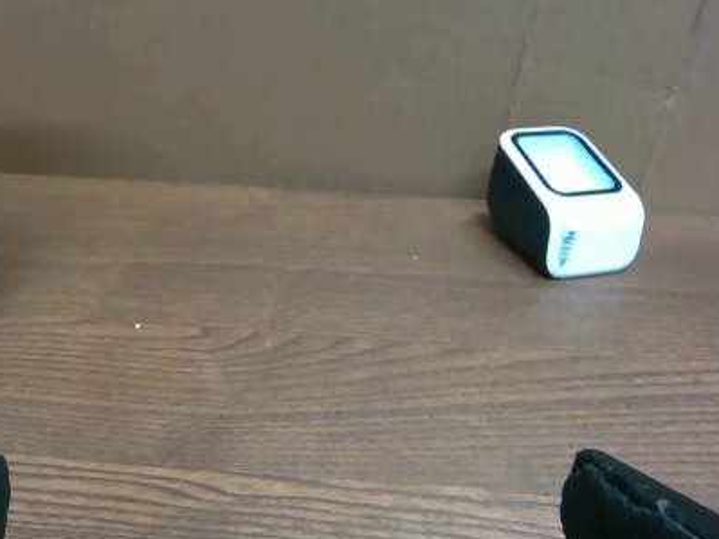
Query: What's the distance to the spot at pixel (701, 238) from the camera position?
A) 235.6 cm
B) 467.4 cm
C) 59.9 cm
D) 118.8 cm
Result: C)
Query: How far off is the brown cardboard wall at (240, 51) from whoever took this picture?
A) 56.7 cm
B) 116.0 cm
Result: A)
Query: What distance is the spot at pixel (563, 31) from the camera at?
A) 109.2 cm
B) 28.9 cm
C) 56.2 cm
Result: C)
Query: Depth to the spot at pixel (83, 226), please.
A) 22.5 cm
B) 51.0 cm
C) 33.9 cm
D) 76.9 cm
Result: B)
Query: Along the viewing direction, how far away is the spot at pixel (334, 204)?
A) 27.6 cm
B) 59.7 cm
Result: B)
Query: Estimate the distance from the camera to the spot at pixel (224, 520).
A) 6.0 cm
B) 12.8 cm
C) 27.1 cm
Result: C)
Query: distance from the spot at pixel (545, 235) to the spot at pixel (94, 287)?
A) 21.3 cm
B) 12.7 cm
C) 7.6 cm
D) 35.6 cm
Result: D)
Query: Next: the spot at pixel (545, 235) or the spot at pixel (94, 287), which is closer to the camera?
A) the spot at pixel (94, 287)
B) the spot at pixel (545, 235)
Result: A)
